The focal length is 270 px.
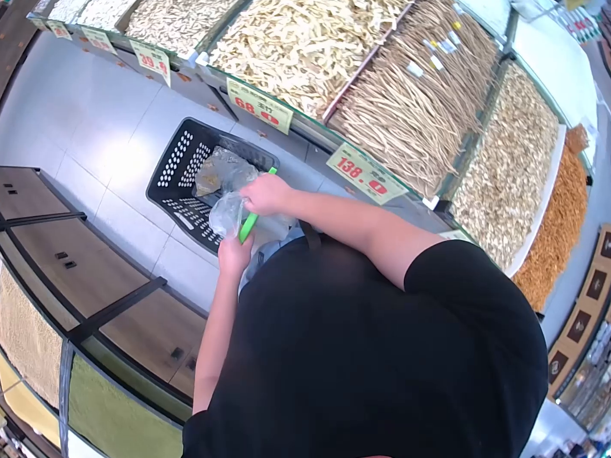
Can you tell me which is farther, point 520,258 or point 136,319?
point 136,319

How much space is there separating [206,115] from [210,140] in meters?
0.261

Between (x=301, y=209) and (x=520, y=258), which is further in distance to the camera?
(x=520, y=258)

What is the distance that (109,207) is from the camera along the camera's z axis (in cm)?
143.1

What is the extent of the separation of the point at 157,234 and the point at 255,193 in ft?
3.807

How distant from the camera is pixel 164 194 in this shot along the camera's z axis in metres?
1.021

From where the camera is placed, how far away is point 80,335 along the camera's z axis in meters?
0.619

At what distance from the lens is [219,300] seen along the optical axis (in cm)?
50.0

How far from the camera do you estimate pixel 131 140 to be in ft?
4.595

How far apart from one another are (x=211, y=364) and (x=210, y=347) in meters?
0.033

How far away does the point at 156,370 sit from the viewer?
2.525 ft

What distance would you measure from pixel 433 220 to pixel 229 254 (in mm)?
577

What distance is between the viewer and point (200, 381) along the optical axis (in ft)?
1.239

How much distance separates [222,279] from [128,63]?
1603 mm

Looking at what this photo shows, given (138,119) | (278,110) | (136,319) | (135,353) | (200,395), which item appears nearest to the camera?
(200,395)

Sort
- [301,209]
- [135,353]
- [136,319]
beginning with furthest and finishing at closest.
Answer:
[136,319] → [135,353] → [301,209]

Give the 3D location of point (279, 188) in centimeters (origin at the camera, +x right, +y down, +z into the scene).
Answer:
(-5.5, -8.8, 56.7)

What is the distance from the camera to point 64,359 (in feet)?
1.799

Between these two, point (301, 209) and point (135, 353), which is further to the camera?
point (135, 353)

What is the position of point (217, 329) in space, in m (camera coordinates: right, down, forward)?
(-0.162, 0.189, 0.453)

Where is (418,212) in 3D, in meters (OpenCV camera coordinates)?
(0.323, -0.047, 0.707)

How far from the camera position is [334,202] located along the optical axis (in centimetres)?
46.5

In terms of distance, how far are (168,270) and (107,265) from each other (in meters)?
0.405
